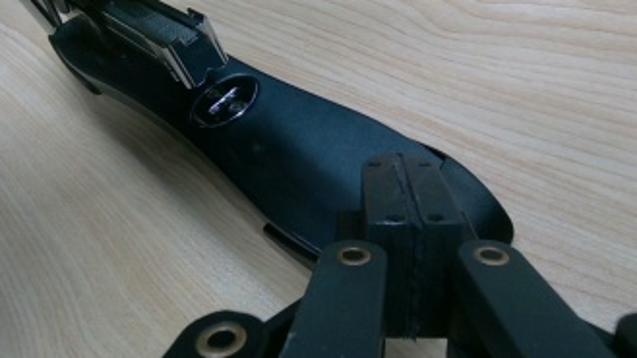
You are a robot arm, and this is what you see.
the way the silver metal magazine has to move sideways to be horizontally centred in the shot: right.
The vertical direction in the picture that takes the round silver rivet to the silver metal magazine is up.
